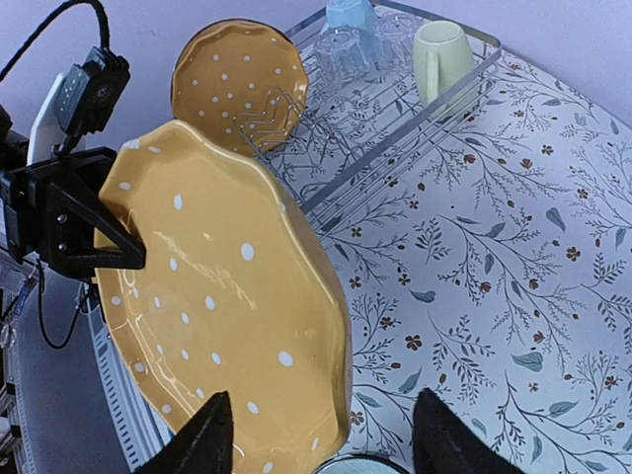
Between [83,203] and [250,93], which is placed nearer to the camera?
[83,203]

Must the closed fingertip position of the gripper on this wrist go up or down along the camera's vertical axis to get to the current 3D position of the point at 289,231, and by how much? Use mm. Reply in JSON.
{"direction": "up", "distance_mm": 54}

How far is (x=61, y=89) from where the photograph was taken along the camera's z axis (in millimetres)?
151

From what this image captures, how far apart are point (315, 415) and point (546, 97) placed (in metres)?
0.499

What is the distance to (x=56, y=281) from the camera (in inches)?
23.71

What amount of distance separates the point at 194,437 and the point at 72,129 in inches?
7.55

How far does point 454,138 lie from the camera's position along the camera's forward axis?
406 millimetres

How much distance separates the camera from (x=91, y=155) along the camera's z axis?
0.207 metres

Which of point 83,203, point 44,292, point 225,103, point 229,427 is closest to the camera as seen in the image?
point 229,427

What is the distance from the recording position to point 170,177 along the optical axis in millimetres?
157

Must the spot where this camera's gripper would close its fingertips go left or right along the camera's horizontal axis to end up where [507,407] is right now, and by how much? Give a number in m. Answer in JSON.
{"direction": "right", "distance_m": 0.178}

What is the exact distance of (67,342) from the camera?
50.4 cm

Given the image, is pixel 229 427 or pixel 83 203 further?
pixel 83 203

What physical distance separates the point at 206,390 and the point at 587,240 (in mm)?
387

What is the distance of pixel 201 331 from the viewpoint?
16.6cm

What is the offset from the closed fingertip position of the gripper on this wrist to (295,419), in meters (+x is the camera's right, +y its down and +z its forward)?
(-0.011, 0.030, 0.043)

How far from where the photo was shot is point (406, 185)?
40.1 cm

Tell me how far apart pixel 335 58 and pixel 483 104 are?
0.685ft

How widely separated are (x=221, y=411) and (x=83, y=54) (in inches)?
25.56

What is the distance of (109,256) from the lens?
18.1 centimetres

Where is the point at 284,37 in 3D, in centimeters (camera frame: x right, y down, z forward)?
(-4.6, -27.9, 41.7)

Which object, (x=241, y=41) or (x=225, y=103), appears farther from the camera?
(x=225, y=103)

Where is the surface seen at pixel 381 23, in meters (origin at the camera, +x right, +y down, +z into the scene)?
(0.088, -0.291, 0.395)

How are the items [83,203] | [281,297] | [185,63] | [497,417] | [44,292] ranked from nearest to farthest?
[281,297]
[83,203]
[497,417]
[185,63]
[44,292]

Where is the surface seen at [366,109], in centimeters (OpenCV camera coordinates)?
(7.5, -19.1, 48.3)

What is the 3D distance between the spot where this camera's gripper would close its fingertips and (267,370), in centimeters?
5.6

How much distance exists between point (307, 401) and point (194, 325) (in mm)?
76
